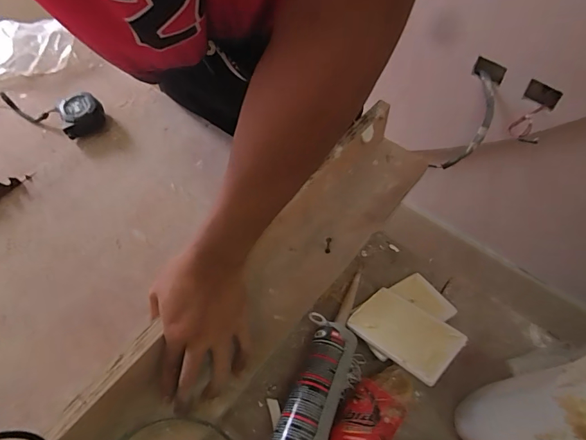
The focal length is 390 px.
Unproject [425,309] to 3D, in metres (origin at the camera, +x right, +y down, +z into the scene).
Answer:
(0.167, 0.114, 0.480)

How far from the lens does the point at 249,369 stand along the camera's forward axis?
43.1cm

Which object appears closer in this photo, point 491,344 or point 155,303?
point 155,303

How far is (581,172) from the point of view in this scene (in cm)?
107.3

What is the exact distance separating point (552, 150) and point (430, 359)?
3.527 ft

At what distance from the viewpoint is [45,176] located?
64.4cm

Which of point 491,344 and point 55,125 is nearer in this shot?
point 491,344

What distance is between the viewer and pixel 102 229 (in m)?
0.583

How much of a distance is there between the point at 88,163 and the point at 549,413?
27.13 inches

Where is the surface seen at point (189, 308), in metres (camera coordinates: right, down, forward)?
(-0.102, 0.089, 0.390)

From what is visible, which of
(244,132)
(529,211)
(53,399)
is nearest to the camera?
(244,132)

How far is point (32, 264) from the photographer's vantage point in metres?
0.551

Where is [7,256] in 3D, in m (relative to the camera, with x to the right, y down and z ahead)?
(-0.396, 0.054, 0.561)

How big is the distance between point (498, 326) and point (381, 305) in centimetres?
16.1

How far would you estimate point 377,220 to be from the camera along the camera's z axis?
1.855 feet

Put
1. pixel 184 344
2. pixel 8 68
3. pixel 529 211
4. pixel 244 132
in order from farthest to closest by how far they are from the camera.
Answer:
pixel 529 211
pixel 8 68
pixel 184 344
pixel 244 132

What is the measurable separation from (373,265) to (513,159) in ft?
3.335

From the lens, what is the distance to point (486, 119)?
40.30 inches

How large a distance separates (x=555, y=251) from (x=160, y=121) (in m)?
1.229

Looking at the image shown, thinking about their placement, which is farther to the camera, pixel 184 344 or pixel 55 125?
pixel 55 125

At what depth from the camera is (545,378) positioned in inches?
11.86

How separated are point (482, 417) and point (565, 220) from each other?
3.401 ft

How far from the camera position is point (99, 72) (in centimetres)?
78.0
